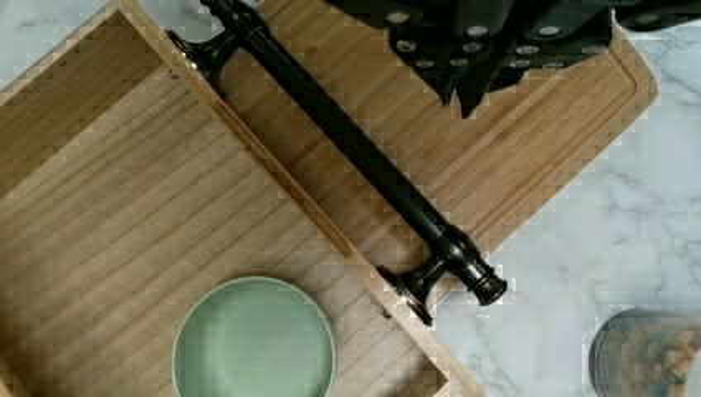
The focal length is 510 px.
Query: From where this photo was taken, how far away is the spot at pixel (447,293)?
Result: Roughly 42.3 centimetres.
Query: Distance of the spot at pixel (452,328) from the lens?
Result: Somewhere near 42.6 centimetres.
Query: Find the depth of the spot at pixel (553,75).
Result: I'd say 43.8 centimetres.
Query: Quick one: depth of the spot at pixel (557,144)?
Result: Roughly 43.0 centimetres from the viewpoint.
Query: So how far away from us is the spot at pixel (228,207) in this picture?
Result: The spot at pixel (228,207) sits about 40.9 centimetres away.
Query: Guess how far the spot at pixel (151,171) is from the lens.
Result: Maybe 41.5 centimetres.
